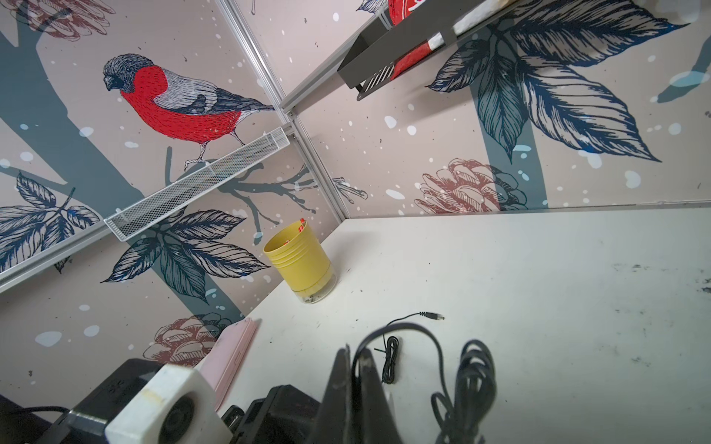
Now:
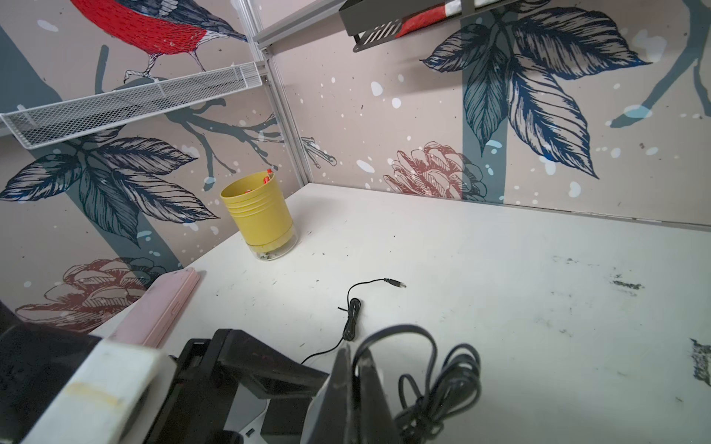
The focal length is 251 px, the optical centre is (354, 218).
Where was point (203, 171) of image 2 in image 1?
[252, 228]
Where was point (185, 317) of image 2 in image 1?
[245, 366]
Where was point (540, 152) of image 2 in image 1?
[577, 146]
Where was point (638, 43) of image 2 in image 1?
[664, 9]
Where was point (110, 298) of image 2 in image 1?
[189, 351]
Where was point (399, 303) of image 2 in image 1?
[438, 337]
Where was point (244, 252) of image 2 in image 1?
[291, 297]
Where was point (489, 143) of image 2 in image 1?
[516, 149]
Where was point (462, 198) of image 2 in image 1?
[500, 209]
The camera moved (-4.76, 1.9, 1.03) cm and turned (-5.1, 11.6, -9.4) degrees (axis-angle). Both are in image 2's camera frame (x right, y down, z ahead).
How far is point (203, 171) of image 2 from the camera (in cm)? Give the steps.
In image 1: (252, 228)
Lens distortion: small
Without the rotation = (252, 228) rotated by (5.1, -11.6, 9.4) degrees = (188, 182)
Parallax in x = 188 − 203 = -15 px
Pixels from centre = 188 − 354 = -166 px
Depth = (focal length × move right − pixels from centre × move ahead) ÷ parallax = (251 × (-4.76) − (-166) × 1.03) ÷ (-15) = (-1194.76 − (-170.98)) ÷ (-15) = -1023.78 ÷ (-15) = 68.3 cm
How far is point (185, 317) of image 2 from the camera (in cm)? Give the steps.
In image 1: (245, 366)
Lens distortion: small, but non-square pixels can throw off triangulation
Depth ≈ 46.7 cm
